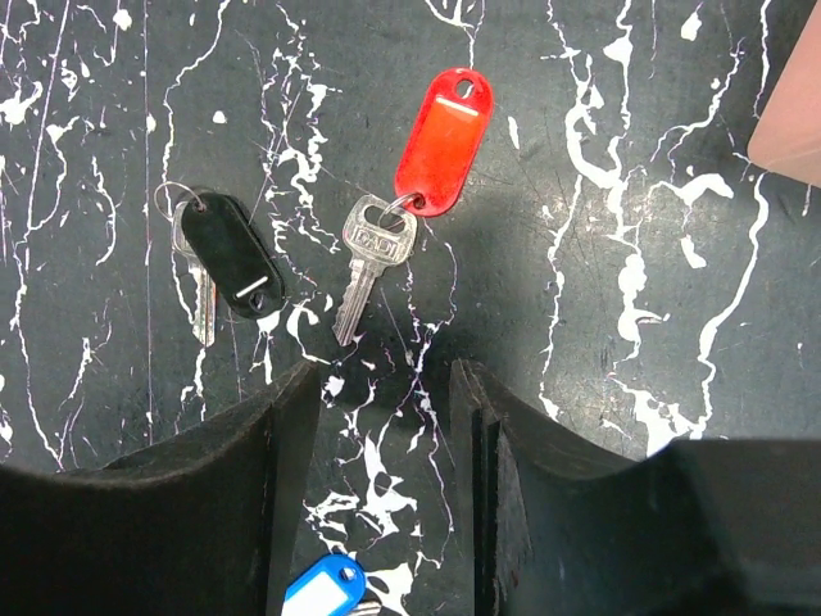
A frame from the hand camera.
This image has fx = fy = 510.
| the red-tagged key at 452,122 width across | 2.2 centimeters. |
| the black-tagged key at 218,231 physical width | 2.2 centimeters. |
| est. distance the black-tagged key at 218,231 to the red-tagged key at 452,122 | 8.9 centimeters. |
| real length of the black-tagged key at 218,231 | 4.8 centimeters. |
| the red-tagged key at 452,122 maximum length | 4.9 centimeters. |
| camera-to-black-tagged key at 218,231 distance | 17.8 centimeters. |
